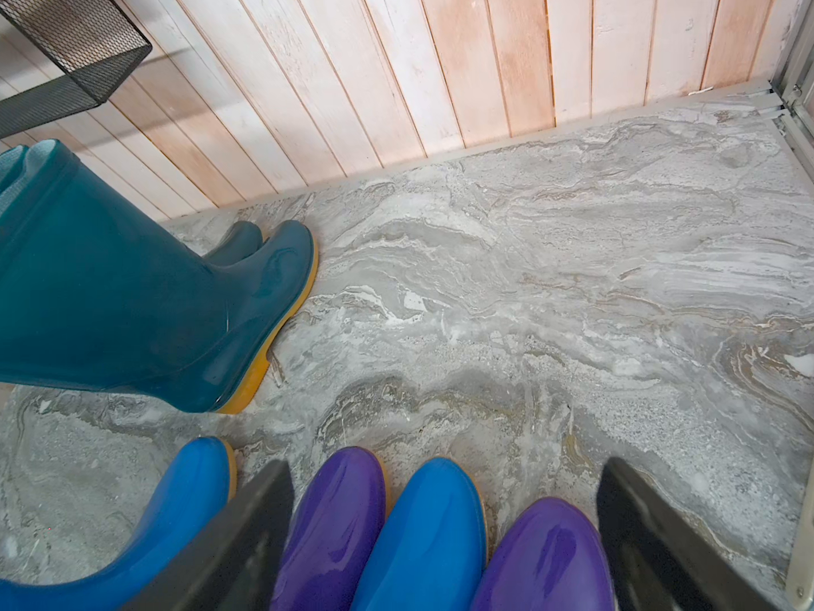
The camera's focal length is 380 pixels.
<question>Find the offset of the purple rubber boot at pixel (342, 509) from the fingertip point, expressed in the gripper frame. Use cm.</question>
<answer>8.9cm left, 22.3cm down and 13.5cm forward.</answer>
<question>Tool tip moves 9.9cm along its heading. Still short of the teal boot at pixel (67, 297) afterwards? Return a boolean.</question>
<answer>True</answer>
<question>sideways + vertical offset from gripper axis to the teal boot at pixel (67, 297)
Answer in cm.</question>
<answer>Move 29.7cm left and 6.8cm down.</answer>
